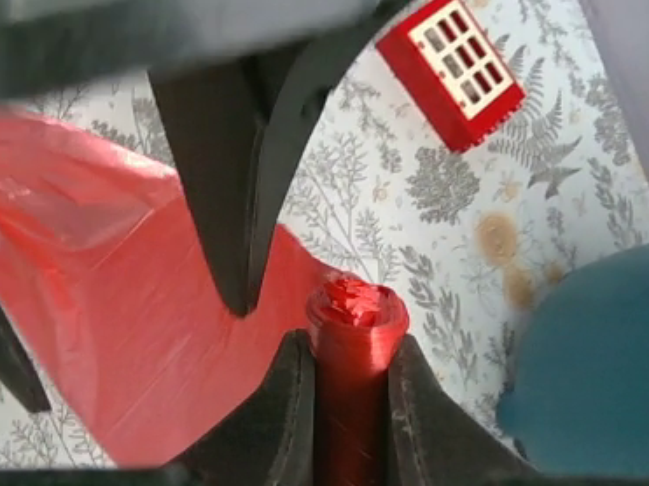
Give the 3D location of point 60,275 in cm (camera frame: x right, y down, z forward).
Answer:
(-13.5, 1.7, 36.0)

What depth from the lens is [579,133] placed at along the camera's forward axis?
0.562m

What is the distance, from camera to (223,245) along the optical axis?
192mm

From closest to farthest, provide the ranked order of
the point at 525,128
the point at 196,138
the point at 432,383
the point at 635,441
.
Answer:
the point at 432,383
the point at 196,138
the point at 635,441
the point at 525,128

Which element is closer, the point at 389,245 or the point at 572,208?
the point at 389,245

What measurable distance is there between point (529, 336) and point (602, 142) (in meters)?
0.205

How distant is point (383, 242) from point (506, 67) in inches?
6.29

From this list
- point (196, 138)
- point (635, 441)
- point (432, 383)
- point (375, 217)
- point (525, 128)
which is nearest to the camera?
point (432, 383)

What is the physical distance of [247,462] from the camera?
0.262 ft

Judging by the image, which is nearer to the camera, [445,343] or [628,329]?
[628,329]

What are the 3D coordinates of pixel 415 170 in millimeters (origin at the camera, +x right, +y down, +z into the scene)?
(65, -52, 489)

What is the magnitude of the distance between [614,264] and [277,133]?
0.349 m

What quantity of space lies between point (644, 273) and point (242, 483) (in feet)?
1.238

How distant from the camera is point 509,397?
47.1cm

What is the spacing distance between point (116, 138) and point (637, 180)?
16.91 inches

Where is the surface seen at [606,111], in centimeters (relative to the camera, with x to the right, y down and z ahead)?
(24.2, -11.4, 57.9)

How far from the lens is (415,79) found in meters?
0.483

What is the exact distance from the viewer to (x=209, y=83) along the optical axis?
0.161m

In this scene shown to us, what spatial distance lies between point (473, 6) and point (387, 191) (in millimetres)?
178

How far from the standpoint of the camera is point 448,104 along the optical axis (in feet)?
1.559

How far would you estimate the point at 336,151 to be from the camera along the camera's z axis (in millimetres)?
465

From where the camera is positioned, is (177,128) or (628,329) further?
(628,329)

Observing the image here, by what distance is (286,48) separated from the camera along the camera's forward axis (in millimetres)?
132
